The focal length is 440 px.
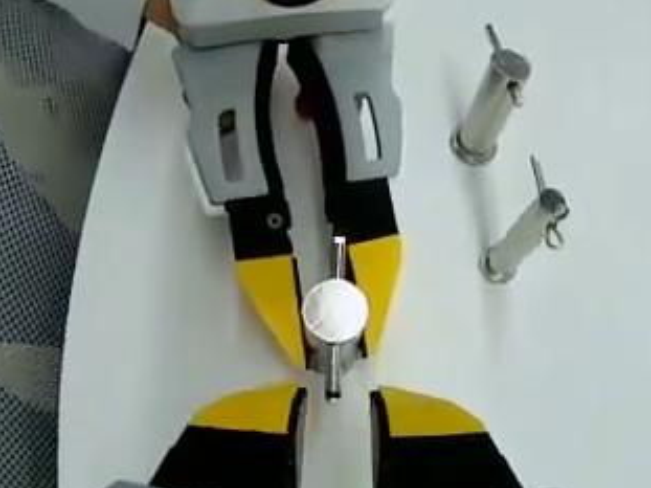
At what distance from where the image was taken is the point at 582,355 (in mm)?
183

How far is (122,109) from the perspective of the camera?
0.783ft

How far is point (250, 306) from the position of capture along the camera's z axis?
0.633 feet

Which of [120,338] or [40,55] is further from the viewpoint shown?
[40,55]

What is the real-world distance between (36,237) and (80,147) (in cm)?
6.4

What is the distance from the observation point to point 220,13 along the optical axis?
122 millimetres

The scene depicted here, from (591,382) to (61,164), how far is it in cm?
31.0

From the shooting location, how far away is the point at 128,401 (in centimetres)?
17.3

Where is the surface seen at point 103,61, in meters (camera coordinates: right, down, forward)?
(-0.147, -0.118, 0.249)

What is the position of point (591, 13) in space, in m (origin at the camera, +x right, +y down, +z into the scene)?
(0.231, -0.190, 0.293)

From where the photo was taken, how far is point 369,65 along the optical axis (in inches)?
6.20

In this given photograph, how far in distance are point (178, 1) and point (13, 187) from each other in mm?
160

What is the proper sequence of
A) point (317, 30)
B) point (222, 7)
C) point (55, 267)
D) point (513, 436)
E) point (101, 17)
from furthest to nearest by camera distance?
point (55, 267), point (101, 17), point (513, 436), point (317, 30), point (222, 7)

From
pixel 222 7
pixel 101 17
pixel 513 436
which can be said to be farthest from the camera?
pixel 101 17

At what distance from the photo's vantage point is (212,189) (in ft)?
0.501

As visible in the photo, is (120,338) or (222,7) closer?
(222,7)

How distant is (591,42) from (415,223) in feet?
0.747

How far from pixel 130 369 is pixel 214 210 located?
0.085 meters

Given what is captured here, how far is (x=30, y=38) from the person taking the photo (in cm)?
20.0

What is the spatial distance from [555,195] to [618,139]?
0.488 feet

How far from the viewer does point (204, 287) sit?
0.643 ft

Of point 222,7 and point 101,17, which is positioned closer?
point 222,7

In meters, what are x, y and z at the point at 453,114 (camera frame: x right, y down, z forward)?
(0.073, -0.073, 0.239)
